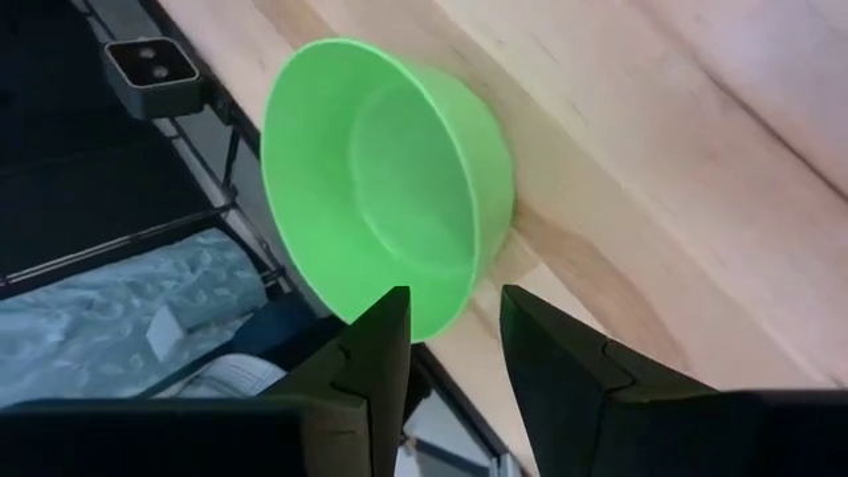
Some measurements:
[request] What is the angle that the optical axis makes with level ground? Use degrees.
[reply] 44
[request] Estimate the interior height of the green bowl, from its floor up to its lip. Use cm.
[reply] 4.5
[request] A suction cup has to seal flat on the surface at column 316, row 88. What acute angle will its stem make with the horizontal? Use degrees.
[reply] 17
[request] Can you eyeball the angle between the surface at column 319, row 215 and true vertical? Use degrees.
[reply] 14
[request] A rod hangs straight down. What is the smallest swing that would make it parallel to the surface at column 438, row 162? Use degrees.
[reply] 89
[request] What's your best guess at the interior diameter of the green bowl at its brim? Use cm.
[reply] 11.2
